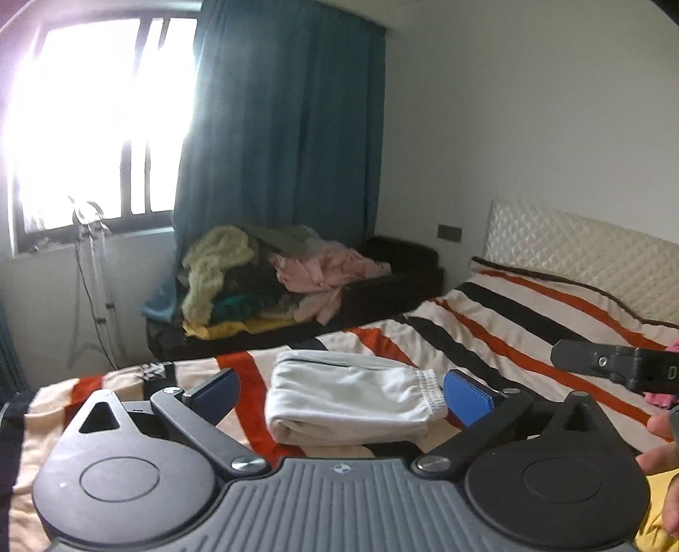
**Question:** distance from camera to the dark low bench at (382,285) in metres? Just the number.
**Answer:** 1.51

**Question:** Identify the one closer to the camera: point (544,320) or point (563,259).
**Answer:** point (544,320)

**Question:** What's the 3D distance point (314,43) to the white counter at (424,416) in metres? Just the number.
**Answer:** No white counter in view

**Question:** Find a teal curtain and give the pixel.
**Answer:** (284,128)

